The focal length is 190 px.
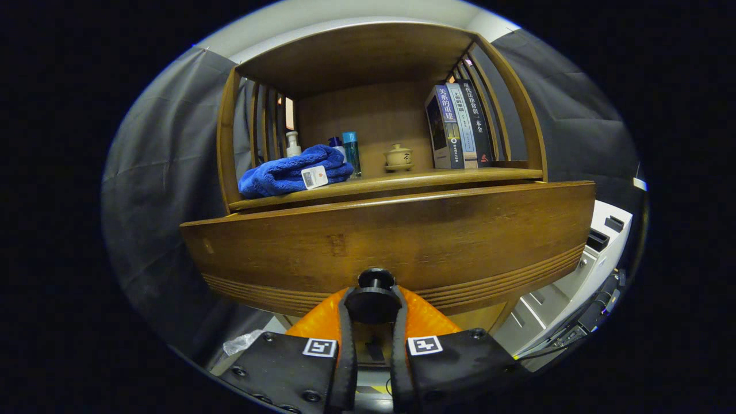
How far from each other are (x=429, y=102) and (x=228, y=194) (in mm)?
574

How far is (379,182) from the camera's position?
0.860 ft

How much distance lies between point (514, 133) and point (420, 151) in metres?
0.33

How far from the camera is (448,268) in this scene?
14.4cm

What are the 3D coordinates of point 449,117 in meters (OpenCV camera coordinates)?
(0.180, -0.263, 0.363)

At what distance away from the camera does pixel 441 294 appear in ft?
0.48

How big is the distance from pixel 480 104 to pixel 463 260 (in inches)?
17.86

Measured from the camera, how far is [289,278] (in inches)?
6.27

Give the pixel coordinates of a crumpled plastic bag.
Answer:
[244, 342]

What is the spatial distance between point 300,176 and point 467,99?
440 millimetres

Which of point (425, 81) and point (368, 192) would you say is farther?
point (425, 81)

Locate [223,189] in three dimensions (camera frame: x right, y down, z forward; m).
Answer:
(-0.280, -0.054, 0.270)

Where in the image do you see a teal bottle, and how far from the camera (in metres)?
(351, 152), 0.505 metres

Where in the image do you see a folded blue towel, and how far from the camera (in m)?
[292,172], 0.280 m

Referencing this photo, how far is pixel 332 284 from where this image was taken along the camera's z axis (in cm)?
15.6

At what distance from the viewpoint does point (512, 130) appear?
0.29 meters

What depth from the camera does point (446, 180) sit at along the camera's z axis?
248 mm

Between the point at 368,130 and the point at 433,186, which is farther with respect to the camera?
the point at 368,130

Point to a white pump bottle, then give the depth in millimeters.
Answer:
(292,144), 498 millimeters

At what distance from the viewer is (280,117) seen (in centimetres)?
46.3

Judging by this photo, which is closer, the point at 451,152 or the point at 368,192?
the point at 368,192

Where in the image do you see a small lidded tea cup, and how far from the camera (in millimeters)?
(398,157), 497 millimeters
